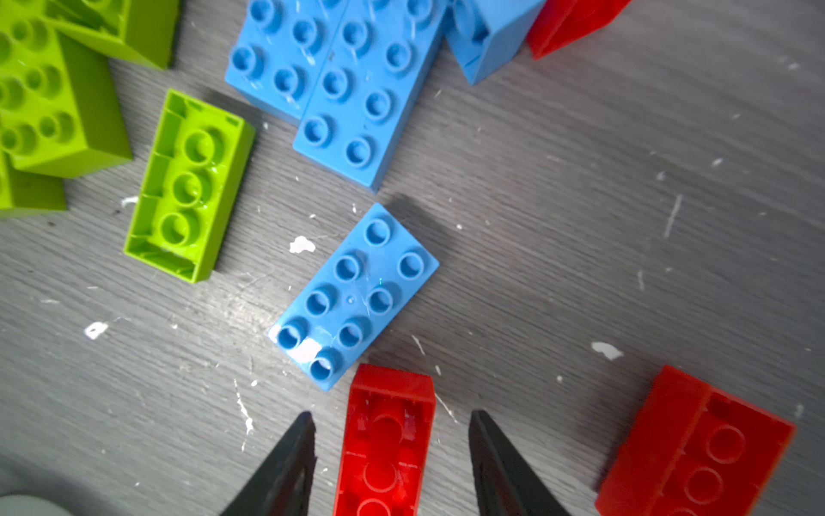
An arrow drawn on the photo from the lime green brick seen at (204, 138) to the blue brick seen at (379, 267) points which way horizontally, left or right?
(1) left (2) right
2
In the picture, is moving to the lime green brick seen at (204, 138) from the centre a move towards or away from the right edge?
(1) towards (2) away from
2
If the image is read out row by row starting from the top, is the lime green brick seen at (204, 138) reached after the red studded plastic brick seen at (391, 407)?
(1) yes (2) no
2
